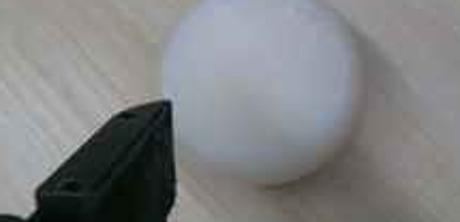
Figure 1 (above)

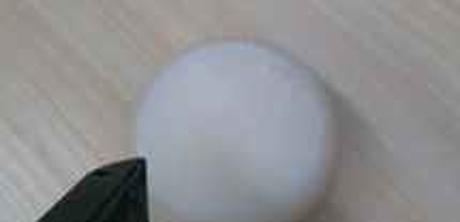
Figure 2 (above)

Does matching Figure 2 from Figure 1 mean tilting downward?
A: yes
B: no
B
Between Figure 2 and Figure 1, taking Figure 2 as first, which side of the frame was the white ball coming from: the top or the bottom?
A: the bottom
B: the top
A
